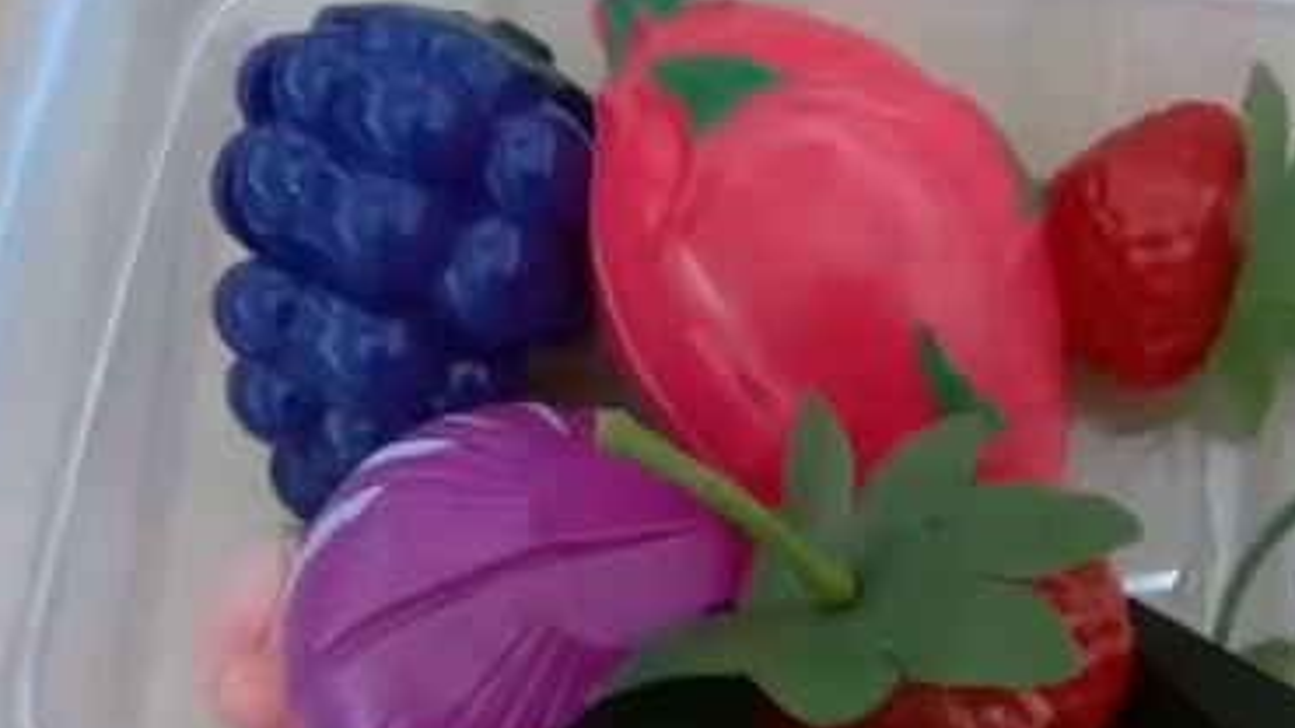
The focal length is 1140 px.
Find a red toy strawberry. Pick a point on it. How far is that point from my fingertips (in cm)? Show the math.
Where the fingertips would meet: at (921, 643), depth ≈ 10.9 cm
Red toy strawberry: at (1216, 257), depth ≈ 12.3 cm
Forward = object depth - fingertip depth = 12.3 - 10.9 = 1.4 cm
Right of the fingertips ≈ 3.3 cm
Down from the fingertips ≈ -4.0 cm
Distance = sqrt(forward^2 + right^2 + down^2) = sqrt(1.4^2 + 3.3^2 + (-4.0)^2) = 5.4 cm
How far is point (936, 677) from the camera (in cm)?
7.6
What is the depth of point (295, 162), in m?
0.122
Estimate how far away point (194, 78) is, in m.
0.184
